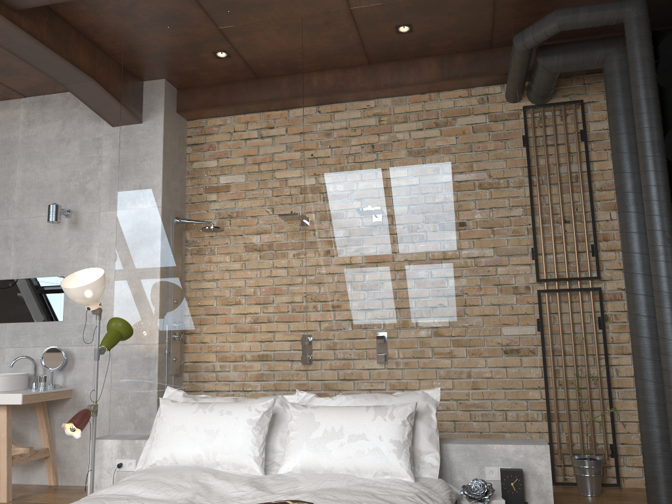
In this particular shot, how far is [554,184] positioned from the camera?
450cm

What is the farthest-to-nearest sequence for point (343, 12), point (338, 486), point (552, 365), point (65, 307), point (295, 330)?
point (65, 307) > point (552, 365) > point (343, 12) > point (295, 330) > point (338, 486)

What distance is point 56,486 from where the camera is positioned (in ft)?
15.2

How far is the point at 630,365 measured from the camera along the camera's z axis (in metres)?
4.27

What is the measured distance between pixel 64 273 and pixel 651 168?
448 cm

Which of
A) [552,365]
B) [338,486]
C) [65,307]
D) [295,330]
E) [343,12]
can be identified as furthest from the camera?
[65,307]

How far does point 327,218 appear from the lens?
3.85 m

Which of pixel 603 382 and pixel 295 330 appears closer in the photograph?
pixel 295 330

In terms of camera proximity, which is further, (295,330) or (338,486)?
(295,330)

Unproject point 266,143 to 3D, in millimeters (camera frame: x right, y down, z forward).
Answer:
(-484, -752, 4027)

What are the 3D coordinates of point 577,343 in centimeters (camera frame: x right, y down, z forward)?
(178, 68, 430)

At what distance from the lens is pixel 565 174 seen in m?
4.49

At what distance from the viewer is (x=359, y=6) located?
4017 millimetres

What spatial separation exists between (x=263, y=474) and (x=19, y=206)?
11.7 ft

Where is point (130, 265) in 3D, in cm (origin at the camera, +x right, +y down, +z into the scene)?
(-146, 10, 412)

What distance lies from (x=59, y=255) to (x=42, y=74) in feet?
5.01

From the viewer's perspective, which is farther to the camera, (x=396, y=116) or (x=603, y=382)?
(x=603, y=382)

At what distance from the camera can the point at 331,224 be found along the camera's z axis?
3833mm

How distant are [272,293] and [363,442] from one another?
49.4 inches

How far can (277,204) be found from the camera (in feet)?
12.9

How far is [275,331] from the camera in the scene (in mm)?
3809

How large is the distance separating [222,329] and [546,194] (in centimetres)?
265

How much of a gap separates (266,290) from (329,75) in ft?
5.02
